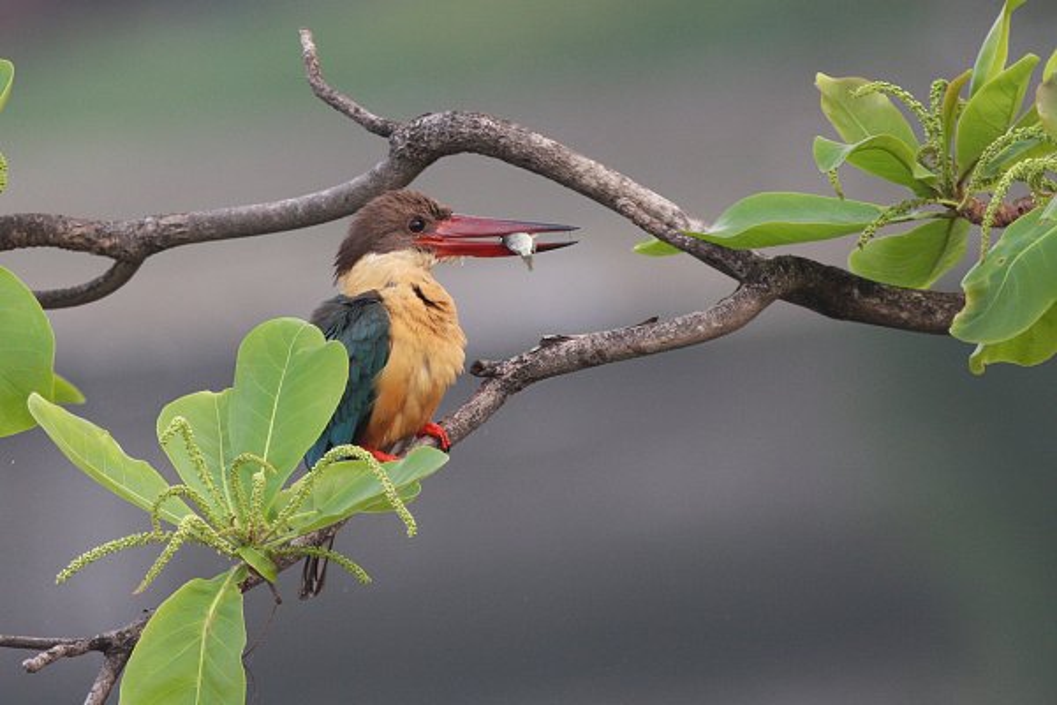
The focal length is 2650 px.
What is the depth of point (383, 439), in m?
1.936
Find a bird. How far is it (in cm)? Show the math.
Position in the image: (400, 321)
Opposite edges: (302, 596), (443, 205)
Size in the image = √((443 - 302)² + (596 - 205)²) = 416 px
True size ≈ 30.7 cm
Depth = focal length × true size / size in the image = 2650 × 30.7 / 416 = 195.6 cm
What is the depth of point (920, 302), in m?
1.562
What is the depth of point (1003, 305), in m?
1.399
